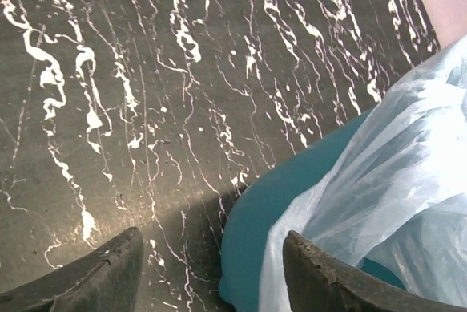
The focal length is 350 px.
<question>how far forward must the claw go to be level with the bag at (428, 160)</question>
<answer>13 mm</answer>
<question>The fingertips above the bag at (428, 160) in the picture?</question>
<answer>no</answer>
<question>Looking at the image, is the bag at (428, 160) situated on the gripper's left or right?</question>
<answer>right</answer>
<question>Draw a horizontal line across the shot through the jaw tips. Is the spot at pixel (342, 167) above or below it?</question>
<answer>above</answer>
